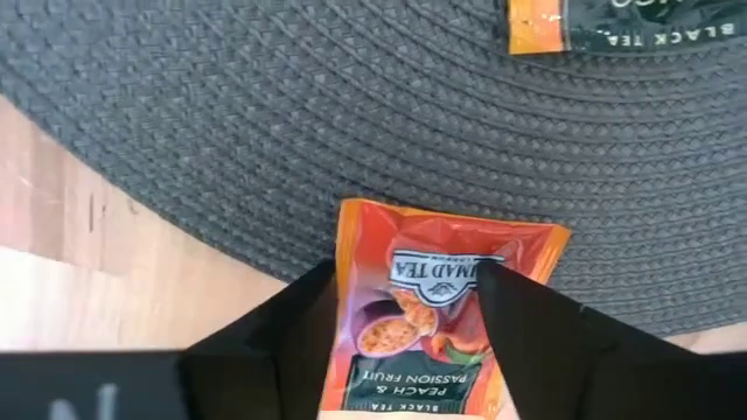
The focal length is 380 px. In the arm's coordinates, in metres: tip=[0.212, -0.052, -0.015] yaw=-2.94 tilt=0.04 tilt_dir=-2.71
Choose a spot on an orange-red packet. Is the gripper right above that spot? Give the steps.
Orange-red packet: at (349, 305)
Where the gripper would land: (411, 279)
Offset right in the image ≈ -0.018 m
Offset up in the image ≈ -0.002 m
Image right, in the arm's axes = (cos(yaw), sin(yaw)) = (cos(-2.94), sin(-2.94)) = (-0.980, -0.200)
Image up, in the arm's axes = (-sin(yaw), cos(yaw)) = (0.200, -0.980)
Move = offset right × image right + offset up × image up = -0.018 × (-0.980, -0.200) + (-0.002) × (0.200, -0.980) = (0.017, 0.006) m
Target = tip + move = (0.212, -0.052) + (0.017, 0.006) = (0.229, -0.046) m
Distance to move = √(0.017² + 0.006²) = 0.018 m
Lined up (within 0.02 m)? 0.018 < 0.02, so yes
